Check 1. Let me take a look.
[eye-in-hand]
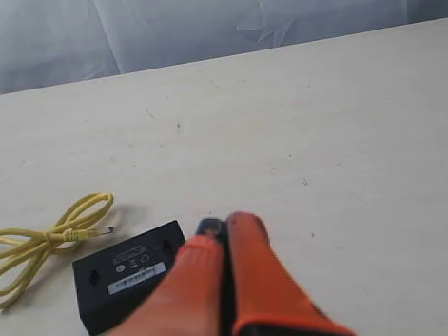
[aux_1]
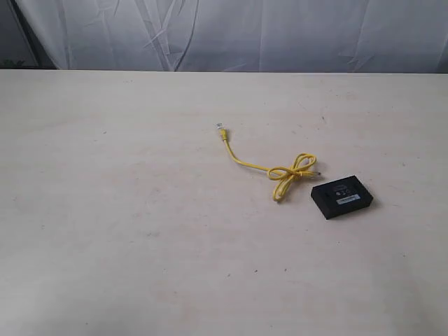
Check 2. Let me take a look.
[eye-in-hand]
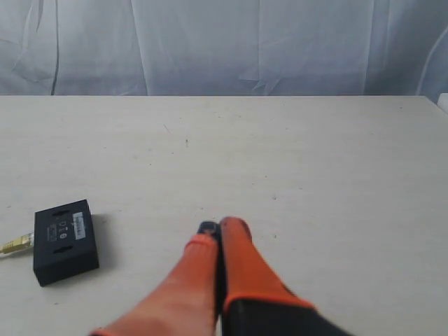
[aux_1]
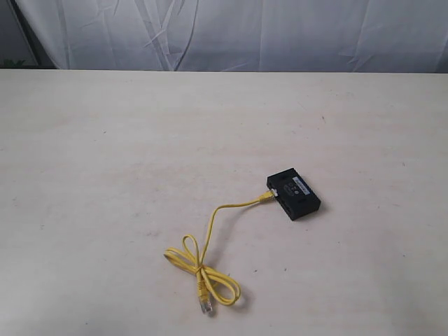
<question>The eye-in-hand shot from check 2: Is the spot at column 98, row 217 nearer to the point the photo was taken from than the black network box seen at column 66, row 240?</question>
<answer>No.</answer>
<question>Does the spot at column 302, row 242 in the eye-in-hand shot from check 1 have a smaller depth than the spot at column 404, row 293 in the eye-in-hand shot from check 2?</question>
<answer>No.</answer>
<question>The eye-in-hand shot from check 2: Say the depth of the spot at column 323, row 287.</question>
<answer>About 308 millimeters.</answer>
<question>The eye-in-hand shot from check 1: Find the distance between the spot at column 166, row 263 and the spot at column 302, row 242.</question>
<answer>About 102 millimeters.</answer>
